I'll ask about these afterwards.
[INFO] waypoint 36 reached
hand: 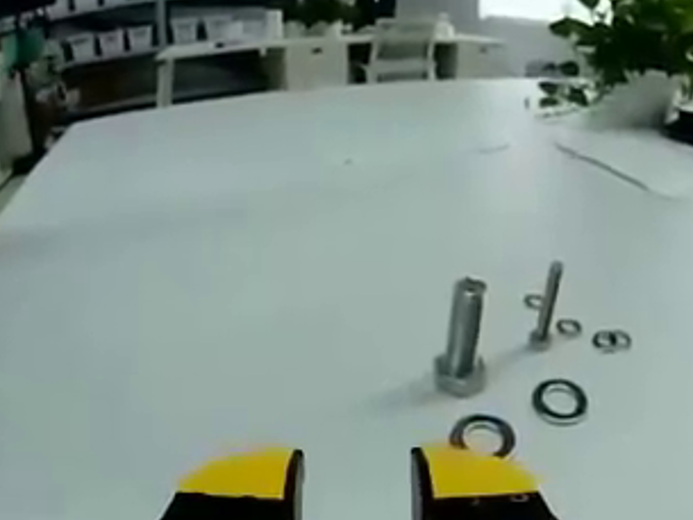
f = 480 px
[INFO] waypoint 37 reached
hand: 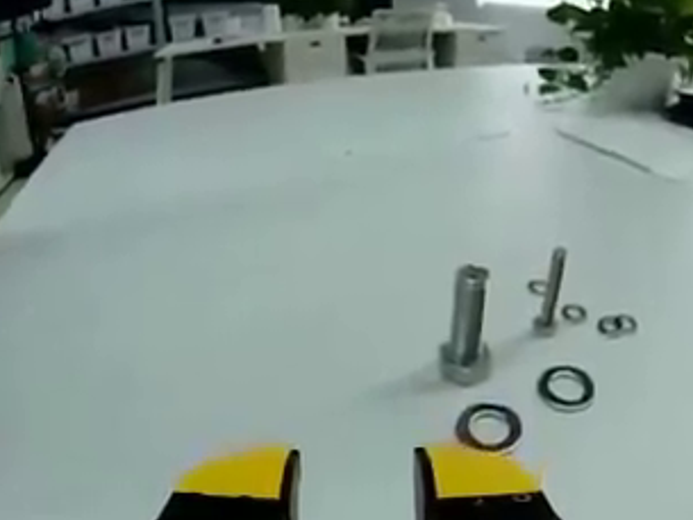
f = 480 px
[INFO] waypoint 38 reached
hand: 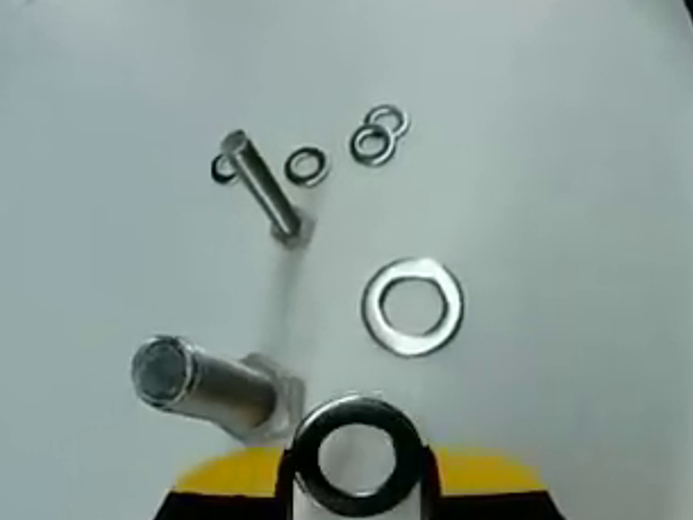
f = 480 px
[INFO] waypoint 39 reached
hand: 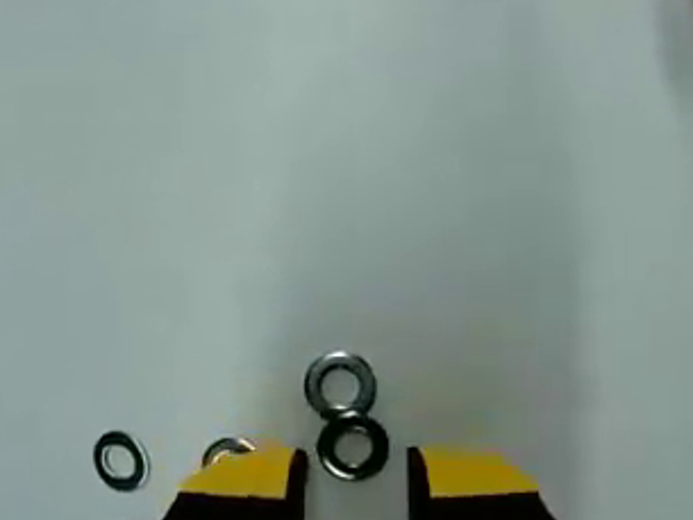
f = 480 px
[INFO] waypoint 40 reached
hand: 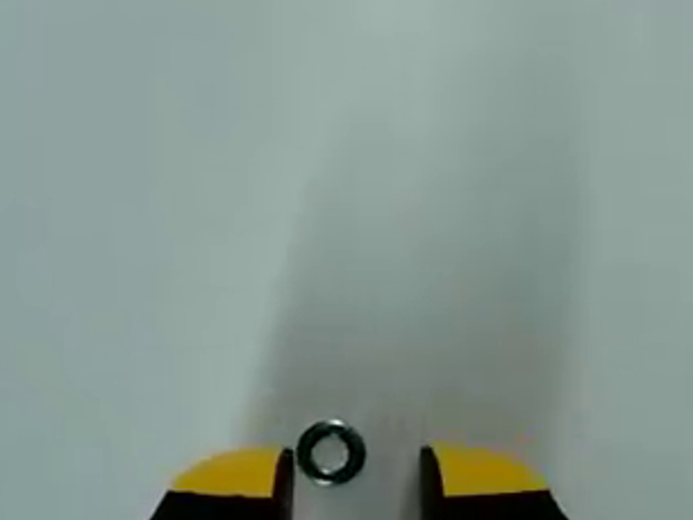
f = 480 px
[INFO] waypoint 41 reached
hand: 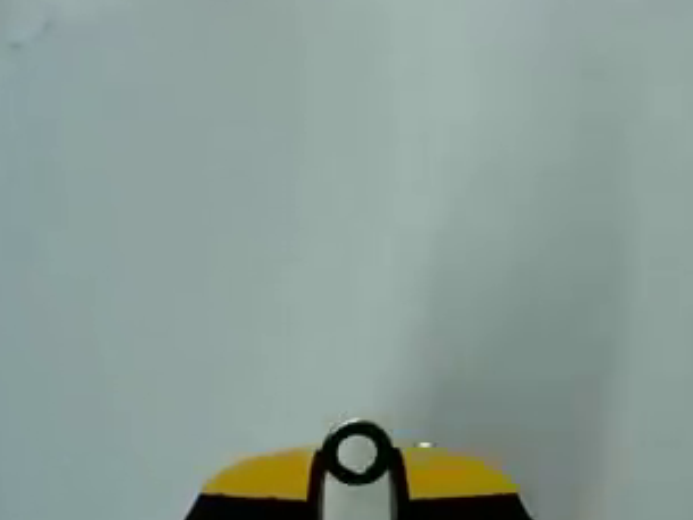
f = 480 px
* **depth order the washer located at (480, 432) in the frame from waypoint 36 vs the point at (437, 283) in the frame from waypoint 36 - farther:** the point at (437, 283) in the frame from waypoint 36
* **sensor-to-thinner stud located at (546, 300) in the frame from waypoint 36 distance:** 11.3 in
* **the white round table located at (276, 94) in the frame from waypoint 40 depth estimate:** 6.2 in
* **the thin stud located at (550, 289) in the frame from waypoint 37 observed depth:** 11.2 in
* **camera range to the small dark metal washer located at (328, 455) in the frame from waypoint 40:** 5.2 in
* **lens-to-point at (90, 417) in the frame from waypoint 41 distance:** 8.7 in
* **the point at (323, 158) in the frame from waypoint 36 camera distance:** 25.8 in
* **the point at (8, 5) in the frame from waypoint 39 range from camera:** 6.6 in
